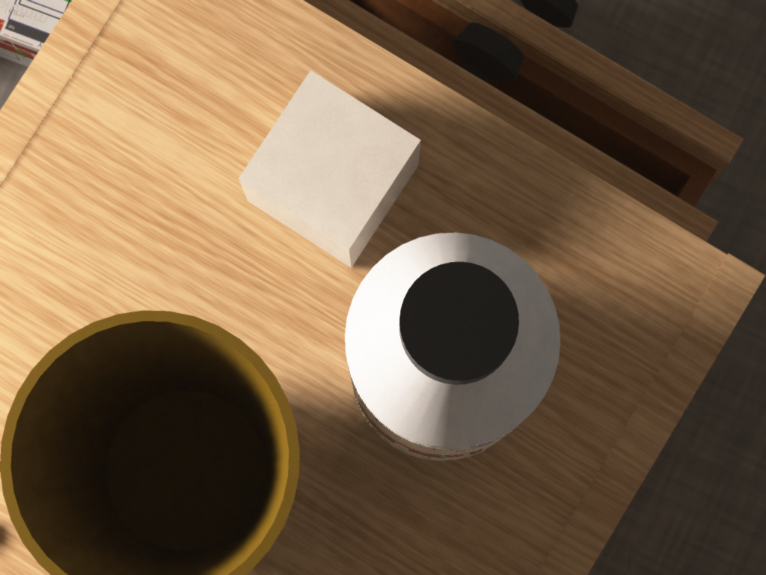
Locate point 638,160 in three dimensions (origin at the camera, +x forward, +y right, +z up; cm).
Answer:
(81.6, 11.1, 5.5)

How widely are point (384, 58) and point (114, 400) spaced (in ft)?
0.481

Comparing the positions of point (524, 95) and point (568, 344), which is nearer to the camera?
point (568, 344)

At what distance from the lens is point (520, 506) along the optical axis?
0.612m

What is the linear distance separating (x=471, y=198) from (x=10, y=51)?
17.79 inches

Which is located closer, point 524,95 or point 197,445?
point 197,445

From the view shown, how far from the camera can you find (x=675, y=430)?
1.006m

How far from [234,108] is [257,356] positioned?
0.136 metres

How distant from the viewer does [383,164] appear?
0.584m

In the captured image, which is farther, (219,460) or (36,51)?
(36,51)

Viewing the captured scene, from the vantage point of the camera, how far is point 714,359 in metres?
0.617

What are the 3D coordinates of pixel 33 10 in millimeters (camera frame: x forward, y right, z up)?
(969, -180, 143)

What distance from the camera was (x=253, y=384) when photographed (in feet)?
1.784

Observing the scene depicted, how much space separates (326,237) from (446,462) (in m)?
0.086

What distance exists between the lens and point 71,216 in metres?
0.624

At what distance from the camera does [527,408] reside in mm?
510

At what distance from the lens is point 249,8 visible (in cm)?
63.3

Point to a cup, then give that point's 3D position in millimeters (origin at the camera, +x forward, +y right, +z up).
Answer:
[149, 451], at (610, -75, -53)
